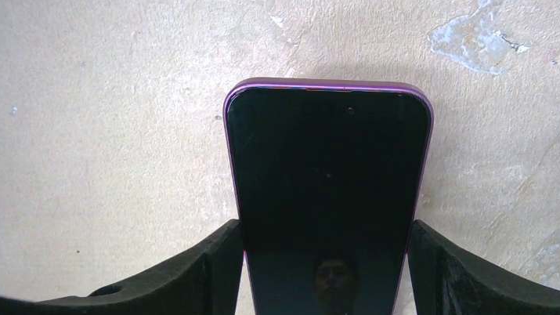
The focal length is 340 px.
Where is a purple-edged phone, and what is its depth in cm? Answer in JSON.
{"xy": [327, 155], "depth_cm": 12.2}
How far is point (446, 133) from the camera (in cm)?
15.0
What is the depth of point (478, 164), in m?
0.153
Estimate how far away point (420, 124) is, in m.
0.115
